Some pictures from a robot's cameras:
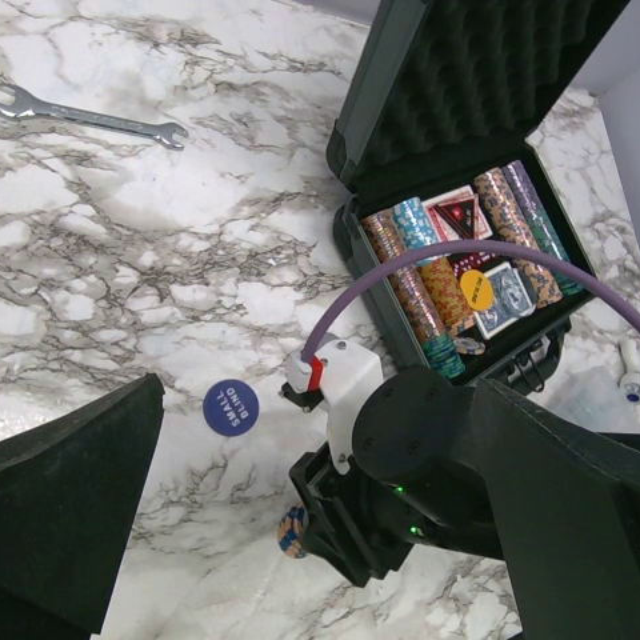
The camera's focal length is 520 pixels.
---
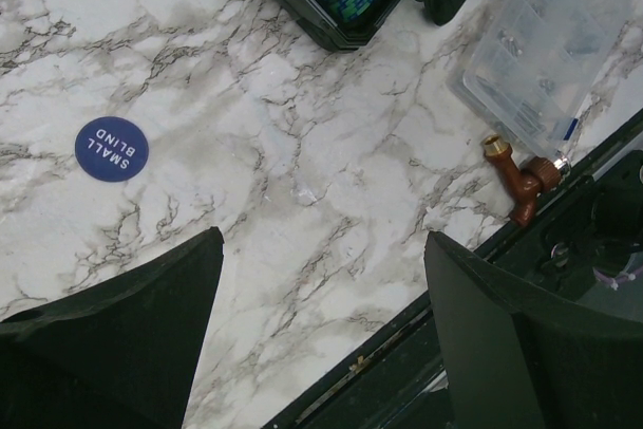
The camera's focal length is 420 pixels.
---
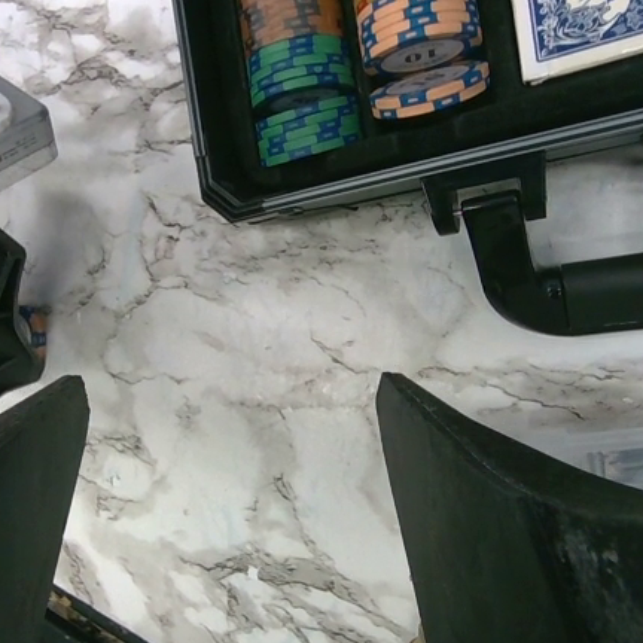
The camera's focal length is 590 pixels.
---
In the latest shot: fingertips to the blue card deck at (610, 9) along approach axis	9.9cm.
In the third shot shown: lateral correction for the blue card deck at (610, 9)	Right.
